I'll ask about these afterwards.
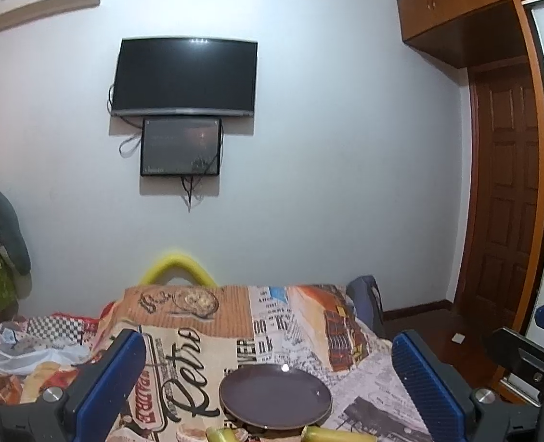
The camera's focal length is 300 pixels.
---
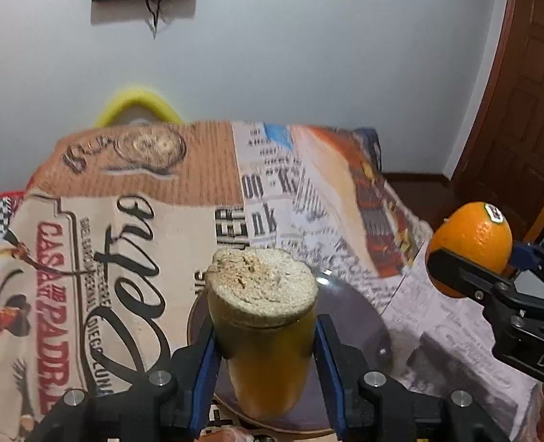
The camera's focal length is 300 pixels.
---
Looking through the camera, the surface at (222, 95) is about 47 inches away.
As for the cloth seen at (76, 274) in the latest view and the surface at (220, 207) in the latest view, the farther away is the surface at (220, 207) in the latest view.
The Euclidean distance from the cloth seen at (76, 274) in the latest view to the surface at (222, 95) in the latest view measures 43 inches.
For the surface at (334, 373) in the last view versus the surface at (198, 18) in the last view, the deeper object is the surface at (198, 18) in the last view.
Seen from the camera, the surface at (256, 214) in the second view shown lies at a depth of 16 inches.
